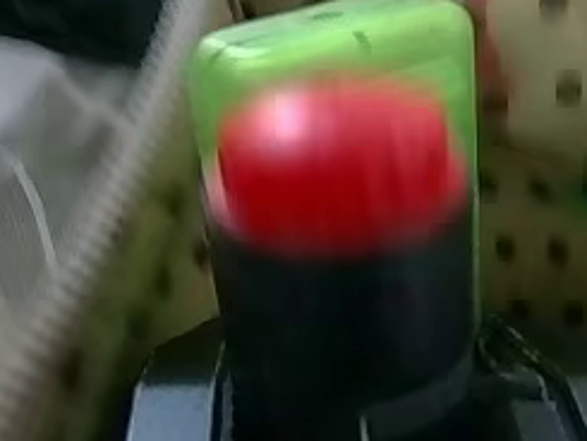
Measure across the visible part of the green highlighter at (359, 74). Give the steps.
Real size ≈ 2.3 cm
Opposite edges: (190, 73), (473, 75)
Apparent size = √((473 − 190)² + (75 − 73)²) = 283 px
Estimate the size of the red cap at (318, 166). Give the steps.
Real size ≈ 1.7 cm
Opposite edges: (216, 166), (463, 166)
Apparent size = 463 − 216 = 247 px
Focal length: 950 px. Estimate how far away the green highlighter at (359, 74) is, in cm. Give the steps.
Depth = focal length × real size ÷ apparent size = 950 × 2.3 ÷ 283 = 7.7 cm
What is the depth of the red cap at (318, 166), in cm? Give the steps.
Depth = focal length × real size ÷ apparent size = 950 × 1.7 ÷ 247 = 6.5 cm
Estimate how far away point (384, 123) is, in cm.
6.5
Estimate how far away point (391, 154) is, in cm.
6.4
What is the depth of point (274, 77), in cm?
7.0
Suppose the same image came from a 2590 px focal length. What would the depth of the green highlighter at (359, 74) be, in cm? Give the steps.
Depth = focal length × real size ÷ apparent size = 2590 × 2.3 ÷ 283 = 21.0 cm
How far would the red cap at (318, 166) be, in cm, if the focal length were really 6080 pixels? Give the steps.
Depth = focal length × real size ÷ apparent size = 6080 × 1.7 ÷ 247 = 41.8 cm
